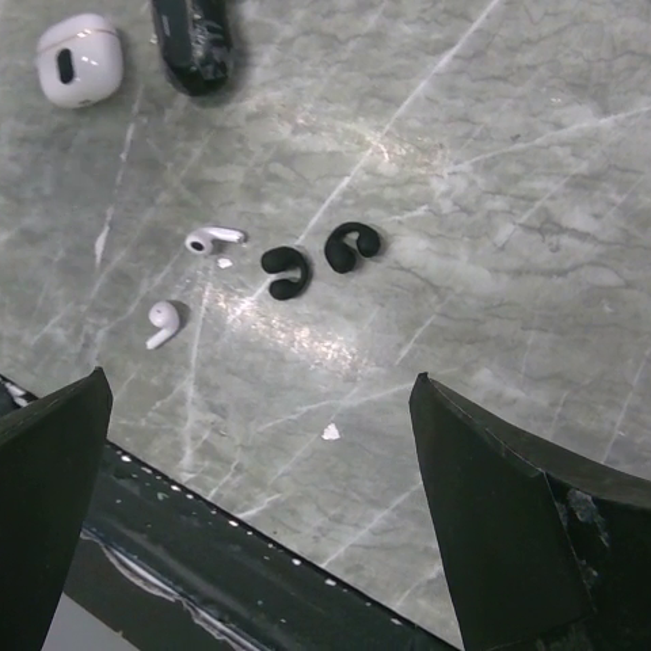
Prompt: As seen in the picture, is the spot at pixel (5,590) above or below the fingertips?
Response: Below.

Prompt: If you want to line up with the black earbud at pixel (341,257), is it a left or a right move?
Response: Right.

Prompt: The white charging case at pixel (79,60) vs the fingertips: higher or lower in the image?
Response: Higher.

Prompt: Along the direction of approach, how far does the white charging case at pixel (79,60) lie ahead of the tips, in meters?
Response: Approx. 0.218 meters.

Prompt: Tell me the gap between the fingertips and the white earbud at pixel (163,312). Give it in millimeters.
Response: Approx. 162 millimeters.

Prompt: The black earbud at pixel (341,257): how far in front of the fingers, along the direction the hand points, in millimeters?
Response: Approx. 105 millimeters.

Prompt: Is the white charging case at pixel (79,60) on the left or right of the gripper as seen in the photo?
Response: Left.

